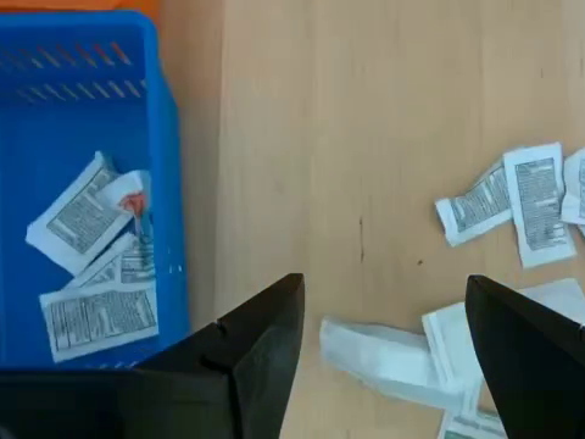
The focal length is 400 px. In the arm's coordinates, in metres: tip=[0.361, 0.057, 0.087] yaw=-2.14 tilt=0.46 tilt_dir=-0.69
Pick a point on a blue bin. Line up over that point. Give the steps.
Blue bin: pixel (70, 183)
Going straight down, the gripper lands at: (362, 282)
Offset right in the image ≈ -0.145 m
Offset up in the image ≈ 0.050 m
Image right, in the arm's axes = (cos(yaw), sin(yaw)) = (cos(-2.14), sin(-2.14)) = (-0.539, -0.842)
Image up, in the arm's axes = (-sin(yaw), cos(yaw)) = (0.842, -0.539)
Move = offset right · image right + offset up · image up = -0.145 · (-0.539, -0.842) + 0.050 · (0.842, -0.539) = (0.120, 0.095) m
New position = tip + move = (0.361, 0.057) + (0.120, 0.095) = (0.481, 0.152) m
Distance to move = √(0.120² + 0.095²) = 0.153 m
Lined up already (within 0.02 m)? 0.153 ≥ 0.02, so no
